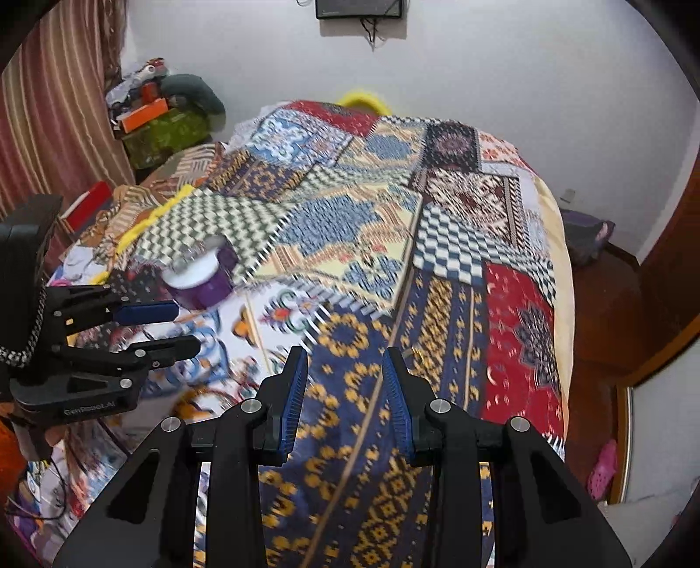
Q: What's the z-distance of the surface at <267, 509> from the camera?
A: 11.2 centimeters.
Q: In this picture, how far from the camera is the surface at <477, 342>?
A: 22.1 centimeters.
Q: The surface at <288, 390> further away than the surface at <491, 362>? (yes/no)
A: No.
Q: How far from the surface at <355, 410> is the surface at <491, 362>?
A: 12.7 centimeters.
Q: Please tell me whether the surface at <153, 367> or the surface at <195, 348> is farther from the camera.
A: The surface at <195, 348>.
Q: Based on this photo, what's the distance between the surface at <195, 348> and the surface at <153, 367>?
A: 3.6 centimeters.
